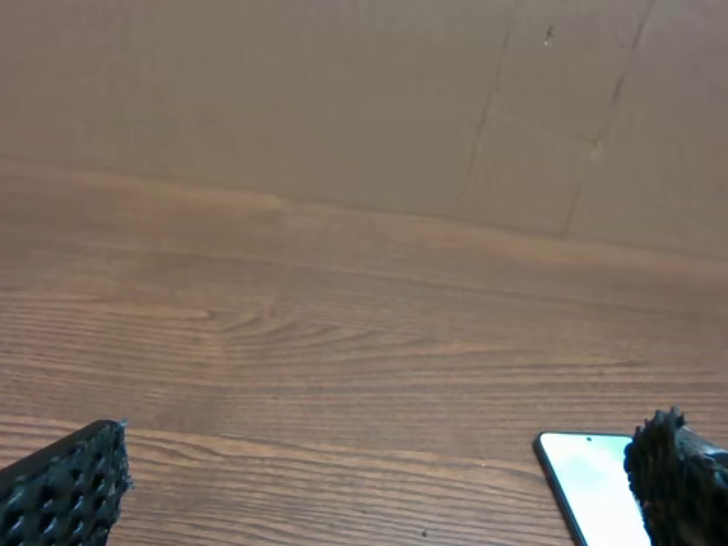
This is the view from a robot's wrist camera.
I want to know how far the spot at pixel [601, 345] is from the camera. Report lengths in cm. 44.0 cm
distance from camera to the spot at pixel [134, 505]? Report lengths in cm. 24.9 cm
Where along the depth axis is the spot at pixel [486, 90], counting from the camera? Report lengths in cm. 56.2 cm
